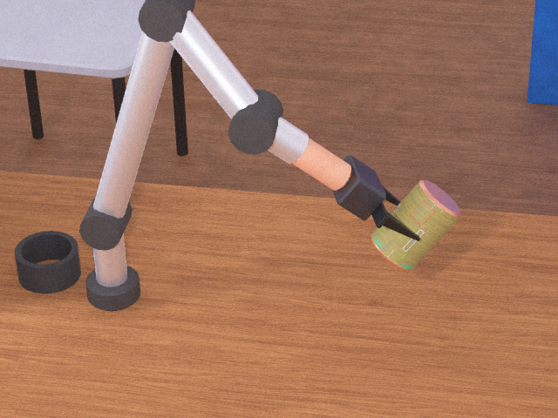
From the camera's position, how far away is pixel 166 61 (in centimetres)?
197.0

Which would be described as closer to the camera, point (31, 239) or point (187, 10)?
point (187, 10)

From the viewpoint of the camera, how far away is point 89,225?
212.5cm

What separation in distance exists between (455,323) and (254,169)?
5.023 ft

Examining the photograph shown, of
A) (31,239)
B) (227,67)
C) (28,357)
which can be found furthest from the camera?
(31,239)

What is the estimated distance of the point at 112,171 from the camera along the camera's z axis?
2078 millimetres

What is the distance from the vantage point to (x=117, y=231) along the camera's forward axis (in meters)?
2.121

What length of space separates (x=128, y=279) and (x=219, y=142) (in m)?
1.559

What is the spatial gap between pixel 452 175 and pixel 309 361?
1.571 metres

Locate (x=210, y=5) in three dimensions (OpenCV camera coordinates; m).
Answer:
(-0.198, -0.590, 4.358)

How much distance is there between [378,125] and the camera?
3792 mm

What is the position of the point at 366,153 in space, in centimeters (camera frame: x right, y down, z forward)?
(21.5, -13.6, 368.6)

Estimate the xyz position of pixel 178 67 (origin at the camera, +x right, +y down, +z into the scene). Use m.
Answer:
(-0.238, -0.335, 3.554)

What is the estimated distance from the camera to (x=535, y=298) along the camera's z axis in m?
2.208

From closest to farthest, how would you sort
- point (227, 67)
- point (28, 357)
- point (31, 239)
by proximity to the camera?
point (227, 67) < point (28, 357) < point (31, 239)

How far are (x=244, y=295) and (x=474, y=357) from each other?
1.173 feet

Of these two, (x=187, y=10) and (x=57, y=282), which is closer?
(x=187, y=10)

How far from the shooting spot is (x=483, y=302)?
220.2cm

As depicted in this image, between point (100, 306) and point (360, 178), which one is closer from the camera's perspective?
point (360, 178)

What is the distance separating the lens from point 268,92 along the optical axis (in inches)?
76.60

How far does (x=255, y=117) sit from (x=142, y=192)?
60.1 cm

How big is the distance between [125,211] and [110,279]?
10.8cm

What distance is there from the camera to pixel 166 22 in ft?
6.275
